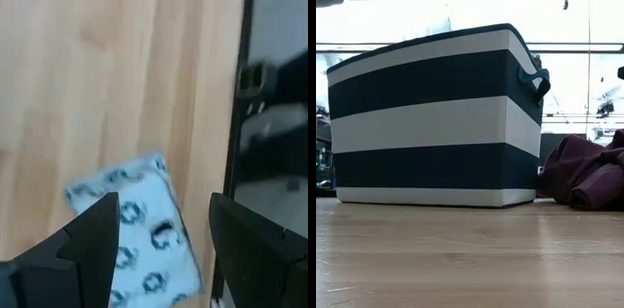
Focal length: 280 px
Relative to the end effector, the patterned packet at pixel column 135, row 229 falls on the left.
The depth of the patterned packet at pixel column 135, row 229 is 336 mm.
As shown by the wrist cam, the gripper reaches the patterned packet at pixel column 135, row 229 in aim by moving down.
